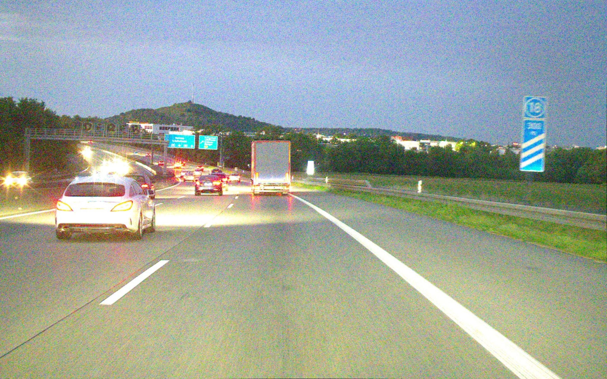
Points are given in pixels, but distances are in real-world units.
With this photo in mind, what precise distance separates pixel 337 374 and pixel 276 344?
1.41 m

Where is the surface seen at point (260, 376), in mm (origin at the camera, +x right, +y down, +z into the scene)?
(-303, 1419, 8077)

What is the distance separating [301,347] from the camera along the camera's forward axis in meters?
9.51

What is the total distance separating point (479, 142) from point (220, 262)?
14949mm

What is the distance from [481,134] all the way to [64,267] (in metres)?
17.3

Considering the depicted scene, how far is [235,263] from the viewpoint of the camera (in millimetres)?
18503

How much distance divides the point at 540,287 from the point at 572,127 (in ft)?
56.8

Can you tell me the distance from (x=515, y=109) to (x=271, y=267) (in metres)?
15.7

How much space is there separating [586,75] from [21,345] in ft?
80.2

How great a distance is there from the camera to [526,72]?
31.4 metres

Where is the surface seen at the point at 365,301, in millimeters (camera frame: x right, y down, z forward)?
(769, 1377, 12977)

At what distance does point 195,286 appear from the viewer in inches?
574

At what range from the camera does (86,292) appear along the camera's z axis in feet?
45.0

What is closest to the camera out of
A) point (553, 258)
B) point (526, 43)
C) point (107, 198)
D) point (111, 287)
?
point (111, 287)

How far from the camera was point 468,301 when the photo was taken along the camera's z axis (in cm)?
1292

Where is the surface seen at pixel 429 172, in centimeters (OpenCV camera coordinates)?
(556, -56, 4689)

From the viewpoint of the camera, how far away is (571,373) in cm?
834

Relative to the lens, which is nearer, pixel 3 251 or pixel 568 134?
pixel 3 251

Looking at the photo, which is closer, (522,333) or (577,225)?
(522,333)

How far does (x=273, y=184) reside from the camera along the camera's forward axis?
7342cm

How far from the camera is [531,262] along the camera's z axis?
18.7m

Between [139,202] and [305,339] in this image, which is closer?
[305,339]

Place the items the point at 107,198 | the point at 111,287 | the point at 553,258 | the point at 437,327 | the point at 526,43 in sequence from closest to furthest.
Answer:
the point at 437,327
the point at 111,287
the point at 553,258
the point at 107,198
the point at 526,43
